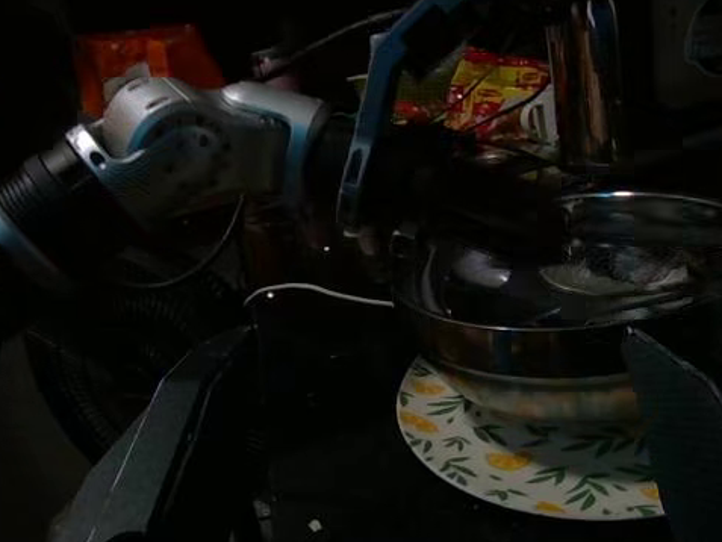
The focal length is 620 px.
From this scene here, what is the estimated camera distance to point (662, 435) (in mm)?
93

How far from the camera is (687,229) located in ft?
0.956

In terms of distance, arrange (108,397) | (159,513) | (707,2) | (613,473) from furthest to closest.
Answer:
(108,397)
(707,2)
(613,473)
(159,513)

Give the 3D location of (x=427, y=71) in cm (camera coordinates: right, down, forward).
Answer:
(3.1, -9.4, 28.9)

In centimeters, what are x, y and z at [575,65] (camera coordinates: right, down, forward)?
(17.9, -17.2, 50.6)

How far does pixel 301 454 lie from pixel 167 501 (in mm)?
252

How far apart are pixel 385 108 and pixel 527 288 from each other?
10.9 centimetres

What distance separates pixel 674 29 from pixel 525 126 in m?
0.298

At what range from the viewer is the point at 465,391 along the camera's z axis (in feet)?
0.886

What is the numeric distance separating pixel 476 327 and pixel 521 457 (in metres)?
0.066

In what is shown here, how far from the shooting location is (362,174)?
29.1 centimetres

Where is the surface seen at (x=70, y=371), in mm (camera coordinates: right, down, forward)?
(-323, 111, 705)

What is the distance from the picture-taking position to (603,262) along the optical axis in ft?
0.981

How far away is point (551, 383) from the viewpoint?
0.232 metres

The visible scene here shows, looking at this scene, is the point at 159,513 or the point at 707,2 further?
the point at 707,2

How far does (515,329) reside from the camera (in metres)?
0.228

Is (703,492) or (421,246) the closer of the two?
(703,492)

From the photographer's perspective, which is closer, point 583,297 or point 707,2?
point 583,297

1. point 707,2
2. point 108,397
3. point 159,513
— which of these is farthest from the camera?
point 108,397

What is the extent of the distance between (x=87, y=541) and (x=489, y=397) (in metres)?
0.212

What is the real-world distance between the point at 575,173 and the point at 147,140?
1.307ft

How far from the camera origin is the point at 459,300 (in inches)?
11.53

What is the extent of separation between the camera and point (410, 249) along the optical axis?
12.13 inches
